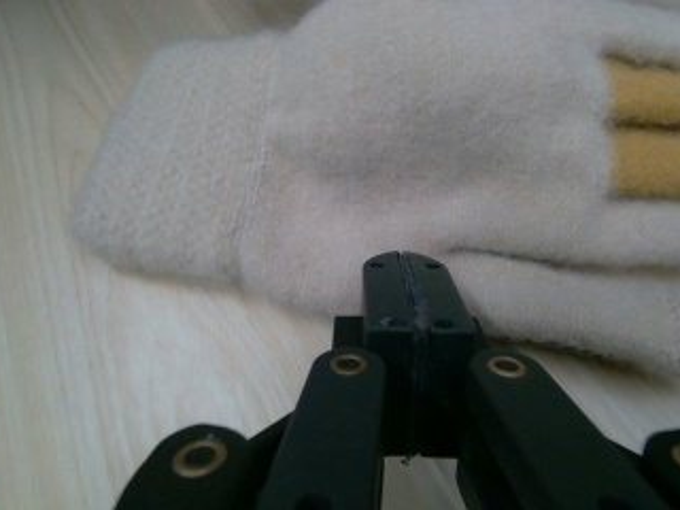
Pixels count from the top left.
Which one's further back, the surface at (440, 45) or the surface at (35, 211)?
surface at (35, 211)
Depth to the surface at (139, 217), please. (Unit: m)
0.111
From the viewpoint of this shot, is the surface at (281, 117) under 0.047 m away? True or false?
false
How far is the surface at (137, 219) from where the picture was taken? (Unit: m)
0.111
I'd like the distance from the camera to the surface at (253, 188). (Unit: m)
0.110
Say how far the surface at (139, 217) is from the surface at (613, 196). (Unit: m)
0.108
